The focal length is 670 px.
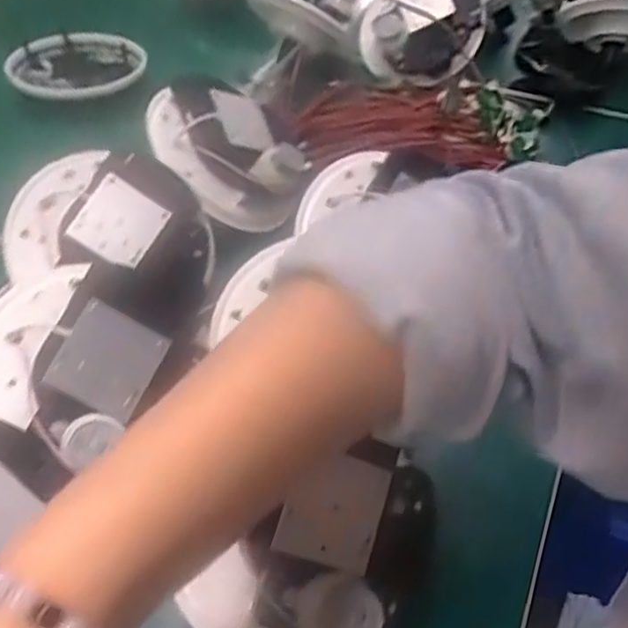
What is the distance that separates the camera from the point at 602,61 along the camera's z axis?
754 mm

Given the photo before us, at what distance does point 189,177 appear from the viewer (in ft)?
1.617

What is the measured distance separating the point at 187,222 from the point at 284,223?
0.335ft

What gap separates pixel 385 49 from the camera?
0.700 m

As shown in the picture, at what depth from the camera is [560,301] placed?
8.52 inches

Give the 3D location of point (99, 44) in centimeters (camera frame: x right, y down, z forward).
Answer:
(-22.0, -27.2, 73.5)

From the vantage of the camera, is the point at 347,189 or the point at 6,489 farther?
the point at 347,189

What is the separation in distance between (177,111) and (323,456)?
0.385 metres

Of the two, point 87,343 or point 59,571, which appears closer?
point 59,571

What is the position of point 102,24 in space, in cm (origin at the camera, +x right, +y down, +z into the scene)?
(-35.0, -47.2, 118.9)

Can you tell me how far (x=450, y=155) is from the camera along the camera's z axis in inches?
22.27

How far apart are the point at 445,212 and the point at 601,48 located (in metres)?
0.630

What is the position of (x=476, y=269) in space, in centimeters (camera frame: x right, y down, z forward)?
(5.3, -1.4, 22.1)

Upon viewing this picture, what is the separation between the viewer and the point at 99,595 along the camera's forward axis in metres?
0.142

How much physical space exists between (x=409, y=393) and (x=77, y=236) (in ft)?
0.909

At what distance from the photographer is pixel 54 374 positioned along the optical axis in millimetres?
323

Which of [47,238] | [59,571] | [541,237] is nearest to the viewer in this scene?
[59,571]

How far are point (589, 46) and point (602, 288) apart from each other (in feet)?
2.122

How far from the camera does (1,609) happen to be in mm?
126

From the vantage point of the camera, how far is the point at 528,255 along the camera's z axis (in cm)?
22.3

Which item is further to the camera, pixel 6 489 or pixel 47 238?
pixel 47 238

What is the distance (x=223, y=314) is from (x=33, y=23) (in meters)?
0.975

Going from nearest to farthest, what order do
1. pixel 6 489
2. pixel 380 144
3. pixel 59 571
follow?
pixel 59 571
pixel 6 489
pixel 380 144
